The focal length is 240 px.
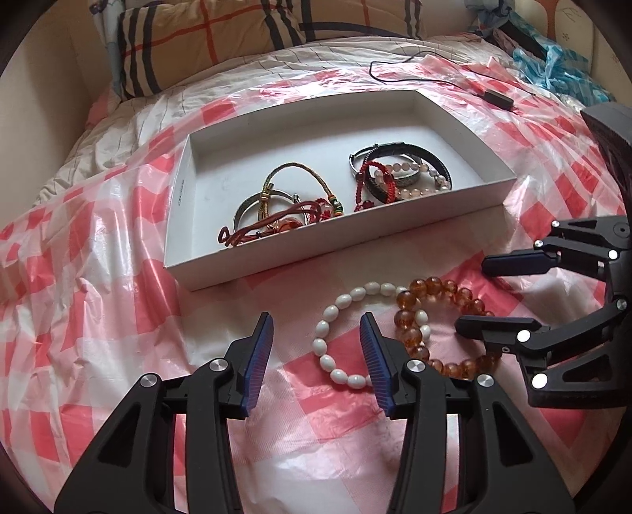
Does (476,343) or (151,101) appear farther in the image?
(151,101)

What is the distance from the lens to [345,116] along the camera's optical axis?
255mm

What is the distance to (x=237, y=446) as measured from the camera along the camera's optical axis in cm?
8.9

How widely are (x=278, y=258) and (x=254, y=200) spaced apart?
6.5 cm

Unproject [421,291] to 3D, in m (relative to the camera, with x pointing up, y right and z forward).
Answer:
(-0.020, 0.065, 0.137)

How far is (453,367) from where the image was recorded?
0.108 m

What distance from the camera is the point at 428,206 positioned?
151 mm

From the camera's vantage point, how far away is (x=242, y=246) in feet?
0.449

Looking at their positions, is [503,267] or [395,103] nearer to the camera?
[503,267]

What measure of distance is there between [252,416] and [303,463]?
1.43 inches

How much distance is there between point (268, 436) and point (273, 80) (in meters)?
0.585

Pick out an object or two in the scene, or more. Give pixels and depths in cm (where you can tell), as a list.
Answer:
- metal bangle [276, 206]
- plaid pillow [205, 35]
- thin black cable [434, 80]
- amber round-bead bracelet [442, 316]
- red-and-white checked plastic sheet [118, 316]: 14.6 cm
- white oval-bead bracelet [339, 336]

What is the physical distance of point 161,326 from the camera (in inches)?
5.61

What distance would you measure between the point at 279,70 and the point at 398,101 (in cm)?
39.7

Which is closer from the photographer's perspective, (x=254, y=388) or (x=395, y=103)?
(x=254, y=388)

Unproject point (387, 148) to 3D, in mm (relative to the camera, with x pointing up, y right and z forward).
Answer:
(96, 65, 194)

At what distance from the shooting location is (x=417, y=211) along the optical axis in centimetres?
15.2

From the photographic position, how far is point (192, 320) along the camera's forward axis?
5.68 inches
